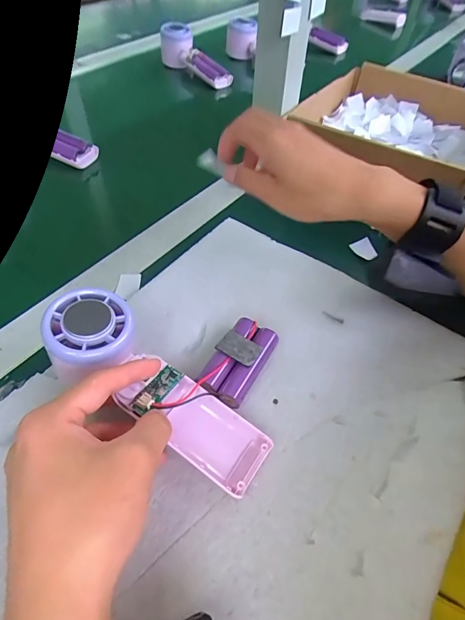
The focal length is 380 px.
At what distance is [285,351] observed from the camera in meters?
0.307

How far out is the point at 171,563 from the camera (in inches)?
8.37

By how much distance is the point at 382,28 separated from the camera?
89.4 centimetres

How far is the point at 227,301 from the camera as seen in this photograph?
0.333 m

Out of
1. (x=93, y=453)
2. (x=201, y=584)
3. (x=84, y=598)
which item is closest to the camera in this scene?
(x=84, y=598)

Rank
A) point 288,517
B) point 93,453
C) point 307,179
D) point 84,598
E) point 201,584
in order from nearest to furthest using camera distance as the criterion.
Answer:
1. point 84,598
2. point 93,453
3. point 201,584
4. point 288,517
5. point 307,179

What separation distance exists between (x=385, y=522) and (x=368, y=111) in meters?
0.493

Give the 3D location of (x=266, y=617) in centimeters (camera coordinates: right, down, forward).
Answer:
(1.8, 16.0, 19.9)

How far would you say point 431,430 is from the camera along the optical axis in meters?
0.264

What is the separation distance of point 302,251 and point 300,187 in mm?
87

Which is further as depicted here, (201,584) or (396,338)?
(396,338)

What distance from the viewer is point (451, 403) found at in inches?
10.99

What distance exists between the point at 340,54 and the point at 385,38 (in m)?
0.340

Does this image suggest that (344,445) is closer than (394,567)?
No

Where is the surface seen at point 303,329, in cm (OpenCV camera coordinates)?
(6.0, 1.6, 32.0)

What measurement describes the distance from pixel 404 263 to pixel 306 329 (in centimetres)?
9.1

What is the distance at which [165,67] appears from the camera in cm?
69.4

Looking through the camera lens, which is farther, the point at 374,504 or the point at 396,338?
the point at 396,338

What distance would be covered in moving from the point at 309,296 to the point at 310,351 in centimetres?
5.4

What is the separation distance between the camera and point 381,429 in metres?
0.263

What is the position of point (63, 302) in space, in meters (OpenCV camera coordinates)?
(-0.110, -0.005, 0.250)

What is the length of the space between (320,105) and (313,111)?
0.024m

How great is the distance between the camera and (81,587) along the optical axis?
14.5cm
